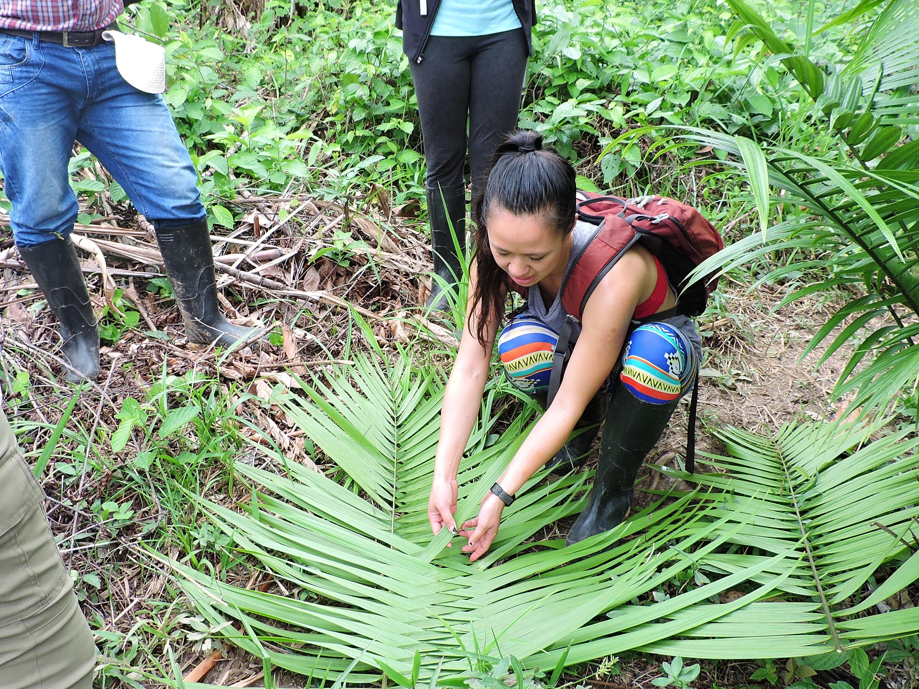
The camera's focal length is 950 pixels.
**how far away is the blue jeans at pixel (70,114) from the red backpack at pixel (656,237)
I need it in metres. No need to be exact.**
1.5 metres

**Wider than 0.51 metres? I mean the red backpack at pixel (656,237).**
No

